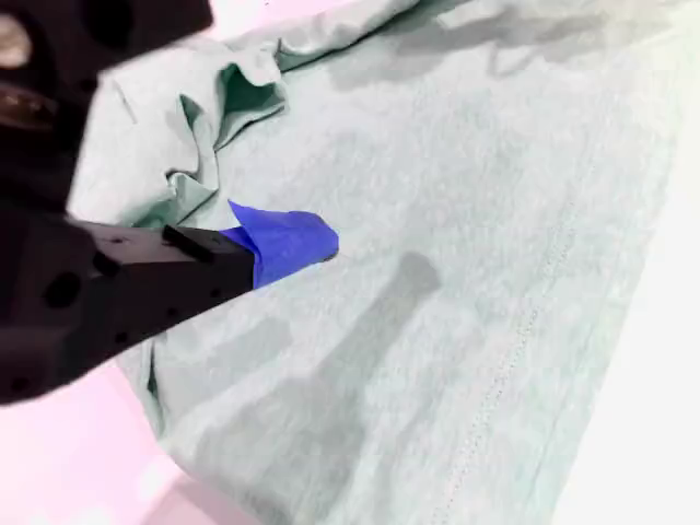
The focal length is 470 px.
For this image, determine the depth of pixel 15,429. Use centimeters.
16.6 cm
How far does pixel 19,441 lie from the point of view of this shot? Use centimeters.
16.3 cm
How far from the camera would you say pixel 37,434 is? Use centimeters.
16.3 cm
How far from pixel 37,434 is pixel 19,441? Use centimeters.
0.7 cm
